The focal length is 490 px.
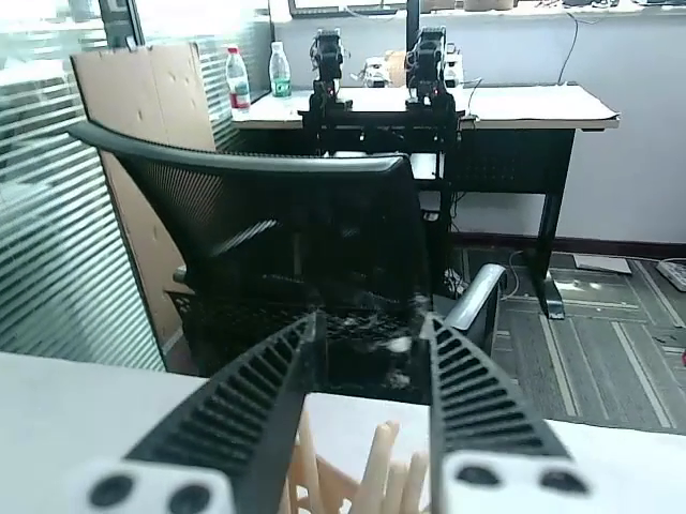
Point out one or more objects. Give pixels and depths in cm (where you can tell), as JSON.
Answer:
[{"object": "black mesh office chair", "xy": [279, 236]}, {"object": "desk", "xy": [525, 105], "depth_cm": 147.6}]

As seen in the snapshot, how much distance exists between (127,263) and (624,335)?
149.4cm

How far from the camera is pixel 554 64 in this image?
5.611 feet

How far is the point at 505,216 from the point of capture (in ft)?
6.674

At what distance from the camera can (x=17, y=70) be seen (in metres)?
0.739

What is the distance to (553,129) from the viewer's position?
1.423m

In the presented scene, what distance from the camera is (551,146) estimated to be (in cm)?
146.5

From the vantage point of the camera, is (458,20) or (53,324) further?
(458,20)

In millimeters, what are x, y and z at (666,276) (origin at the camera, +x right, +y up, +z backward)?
(1248, -101, -1854)

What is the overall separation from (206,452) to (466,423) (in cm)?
4.6

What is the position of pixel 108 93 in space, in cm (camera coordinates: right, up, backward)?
(-41.5, 28.5, -88.8)

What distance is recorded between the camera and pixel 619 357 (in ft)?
4.898

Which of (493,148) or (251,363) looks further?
(493,148)

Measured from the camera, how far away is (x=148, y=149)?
60.0 cm

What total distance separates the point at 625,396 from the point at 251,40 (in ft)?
5.045

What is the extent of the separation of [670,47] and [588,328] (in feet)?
3.176

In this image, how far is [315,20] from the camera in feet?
5.785

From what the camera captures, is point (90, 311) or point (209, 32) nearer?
point (90, 311)
